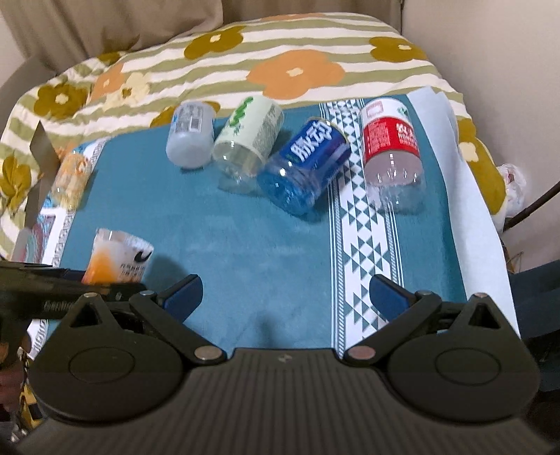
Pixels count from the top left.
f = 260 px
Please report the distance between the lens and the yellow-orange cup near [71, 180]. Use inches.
approx. 11.9 in
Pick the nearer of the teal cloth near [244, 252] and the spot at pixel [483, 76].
the teal cloth near [244, 252]
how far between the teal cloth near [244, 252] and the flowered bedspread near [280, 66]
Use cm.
approx. 68.9 cm
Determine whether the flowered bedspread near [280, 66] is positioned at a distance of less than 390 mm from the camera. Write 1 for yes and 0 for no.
0
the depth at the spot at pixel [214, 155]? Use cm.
approx. 27.8 cm
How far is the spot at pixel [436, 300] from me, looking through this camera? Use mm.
approx. 78 mm
